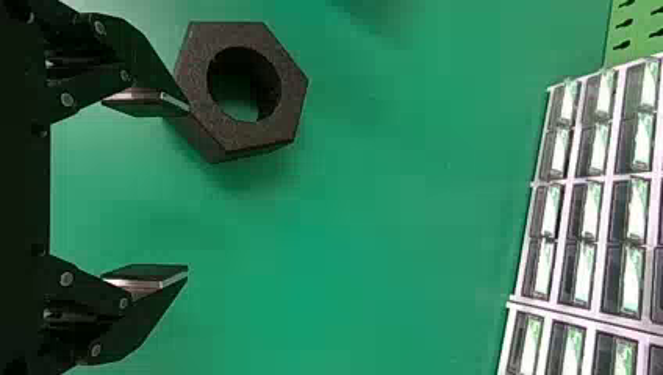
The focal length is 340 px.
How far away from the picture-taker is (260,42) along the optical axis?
0.743ft

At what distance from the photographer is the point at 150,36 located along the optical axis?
23.8cm

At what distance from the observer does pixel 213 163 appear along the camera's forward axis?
0.814 ft

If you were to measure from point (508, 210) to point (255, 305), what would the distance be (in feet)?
1.160

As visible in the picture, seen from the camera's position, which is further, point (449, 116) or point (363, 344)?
point (449, 116)

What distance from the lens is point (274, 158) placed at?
0.926 feet

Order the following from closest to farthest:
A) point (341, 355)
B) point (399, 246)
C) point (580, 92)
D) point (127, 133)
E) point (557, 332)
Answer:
point (127, 133)
point (341, 355)
point (399, 246)
point (557, 332)
point (580, 92)

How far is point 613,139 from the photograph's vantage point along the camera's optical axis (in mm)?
407

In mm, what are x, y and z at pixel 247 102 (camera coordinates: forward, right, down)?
(267, -67, -70)

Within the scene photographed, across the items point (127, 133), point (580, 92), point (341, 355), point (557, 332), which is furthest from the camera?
point (580, 92)

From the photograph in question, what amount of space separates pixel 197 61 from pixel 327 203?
15.7 centimetres

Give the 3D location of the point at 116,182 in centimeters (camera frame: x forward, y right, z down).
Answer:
(22.2, -14.4, -0.6)

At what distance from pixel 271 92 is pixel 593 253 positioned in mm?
391

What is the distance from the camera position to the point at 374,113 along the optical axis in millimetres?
341

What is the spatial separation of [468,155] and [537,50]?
243 mm

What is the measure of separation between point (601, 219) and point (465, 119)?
0.632 feet

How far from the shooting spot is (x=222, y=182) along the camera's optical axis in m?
0.259

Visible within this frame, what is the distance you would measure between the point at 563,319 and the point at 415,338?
17.5 centimetres

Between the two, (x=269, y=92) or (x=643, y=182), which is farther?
(x=643, y=182)

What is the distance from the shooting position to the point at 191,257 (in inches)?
9.59

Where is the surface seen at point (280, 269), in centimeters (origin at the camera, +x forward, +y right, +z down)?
(27.9, -4.3, 6.5)

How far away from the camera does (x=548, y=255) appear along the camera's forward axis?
0.416 metres

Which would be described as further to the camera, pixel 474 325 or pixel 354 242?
pixel 474 325
